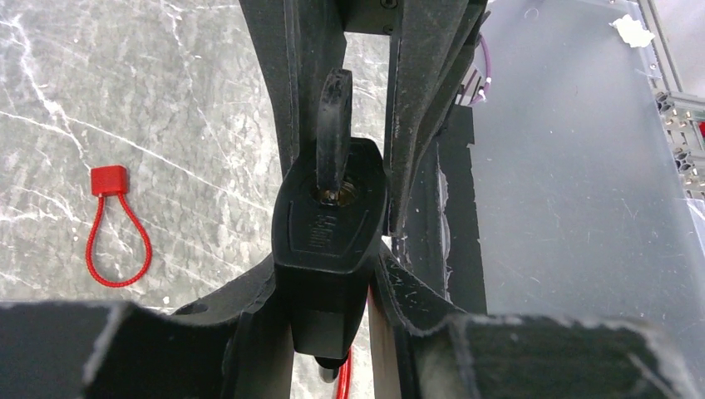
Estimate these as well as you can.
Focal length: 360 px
Prompt: fingertips to the keyhole @ (334,194) under 6 in? Write 1 for yes and 0 for no.
Response: 1

